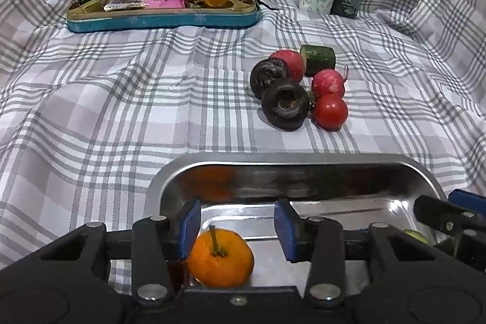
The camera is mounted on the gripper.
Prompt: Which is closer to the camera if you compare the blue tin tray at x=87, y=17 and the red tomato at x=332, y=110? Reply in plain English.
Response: The red tomato is nearer the lens.

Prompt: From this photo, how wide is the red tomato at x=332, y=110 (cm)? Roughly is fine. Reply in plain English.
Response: About 3 cm across.

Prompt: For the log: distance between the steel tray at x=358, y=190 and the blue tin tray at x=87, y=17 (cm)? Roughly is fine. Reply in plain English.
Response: Roughly 41 cm.

